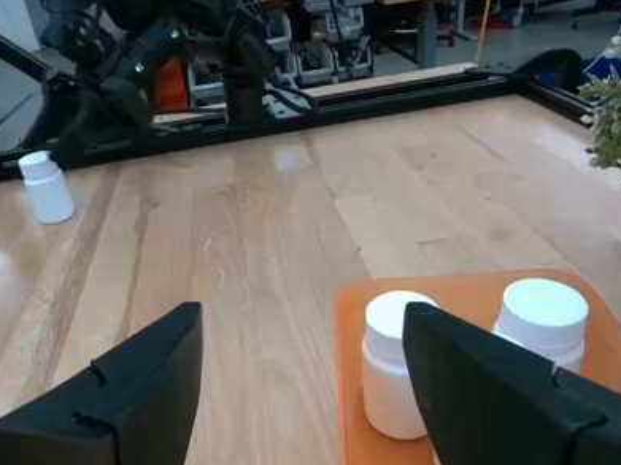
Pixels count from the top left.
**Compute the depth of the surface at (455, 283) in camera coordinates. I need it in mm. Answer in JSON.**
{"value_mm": 383}

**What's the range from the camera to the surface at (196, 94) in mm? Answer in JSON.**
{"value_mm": 2223}

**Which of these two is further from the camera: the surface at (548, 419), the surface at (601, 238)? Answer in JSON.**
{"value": "surface at (601, 238)"}

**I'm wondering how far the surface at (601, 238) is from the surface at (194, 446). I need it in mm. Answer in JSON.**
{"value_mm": 337}

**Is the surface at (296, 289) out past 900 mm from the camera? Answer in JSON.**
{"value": false}

